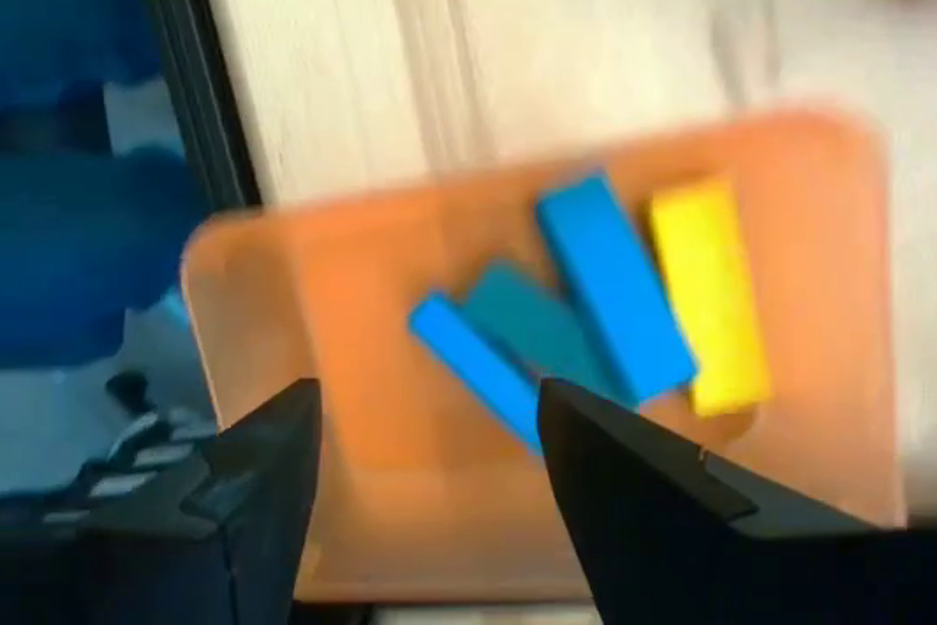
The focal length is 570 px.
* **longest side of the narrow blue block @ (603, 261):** 0.073 meters.
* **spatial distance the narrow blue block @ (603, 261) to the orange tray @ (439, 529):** 0.138 meters.
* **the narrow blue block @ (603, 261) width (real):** 0.024 meters.
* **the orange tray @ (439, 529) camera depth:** 0.249 meters.
